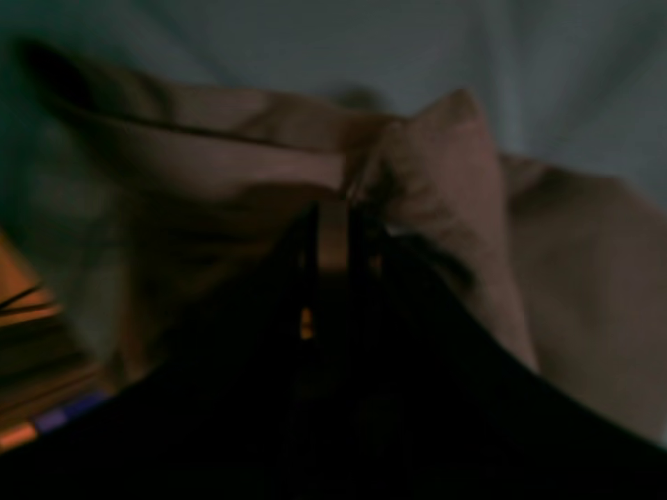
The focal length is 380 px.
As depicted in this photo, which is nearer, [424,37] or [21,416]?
[424,37]

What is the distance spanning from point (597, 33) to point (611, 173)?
0.050 m

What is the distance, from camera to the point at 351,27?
0.163m

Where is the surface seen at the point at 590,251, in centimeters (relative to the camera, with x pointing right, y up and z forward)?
(8.7, -0.1, 12.5)

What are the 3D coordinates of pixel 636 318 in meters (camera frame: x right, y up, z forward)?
(0.103, -0.023, 0.125)

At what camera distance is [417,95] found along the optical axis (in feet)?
0.512

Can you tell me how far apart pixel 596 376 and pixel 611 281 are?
0.109 feet

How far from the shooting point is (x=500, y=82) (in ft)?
0.475

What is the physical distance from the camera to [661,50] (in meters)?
0.126

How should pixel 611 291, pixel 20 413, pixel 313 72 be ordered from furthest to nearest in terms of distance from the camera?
1. pixel 20 413
2. pixel 313 72
3. pixel 611 291

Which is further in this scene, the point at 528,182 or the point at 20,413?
the point at 20,413

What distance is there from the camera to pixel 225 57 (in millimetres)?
183

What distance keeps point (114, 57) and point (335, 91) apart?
124 mm

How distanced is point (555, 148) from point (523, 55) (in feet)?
0.123

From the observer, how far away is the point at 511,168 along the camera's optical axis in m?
0.142

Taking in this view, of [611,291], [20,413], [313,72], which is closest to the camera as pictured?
[611,291]

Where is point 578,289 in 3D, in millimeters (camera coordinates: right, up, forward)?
(84, -13, 127)

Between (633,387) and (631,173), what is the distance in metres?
0.075

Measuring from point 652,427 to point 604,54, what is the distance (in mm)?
134

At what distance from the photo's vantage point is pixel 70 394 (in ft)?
0.989

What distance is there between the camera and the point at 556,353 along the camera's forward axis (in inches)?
5.14

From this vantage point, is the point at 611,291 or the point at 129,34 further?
the point at 129,34

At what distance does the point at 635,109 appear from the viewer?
130 mm
